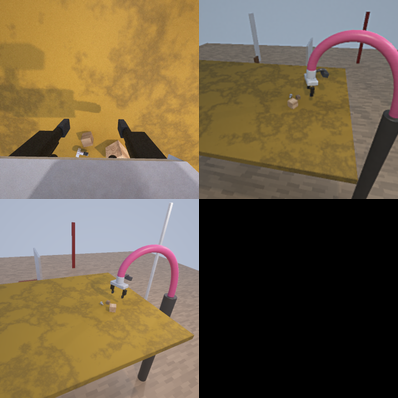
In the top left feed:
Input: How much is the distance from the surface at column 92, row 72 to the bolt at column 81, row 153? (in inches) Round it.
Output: 7 in
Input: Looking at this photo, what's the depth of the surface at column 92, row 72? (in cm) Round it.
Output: 13 cm
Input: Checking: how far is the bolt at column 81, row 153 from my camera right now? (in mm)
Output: 172 mm
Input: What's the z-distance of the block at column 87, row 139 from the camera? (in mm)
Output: 151 mm
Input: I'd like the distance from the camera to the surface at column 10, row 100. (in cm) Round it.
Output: 15 cm
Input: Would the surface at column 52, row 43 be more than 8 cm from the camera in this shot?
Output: yes
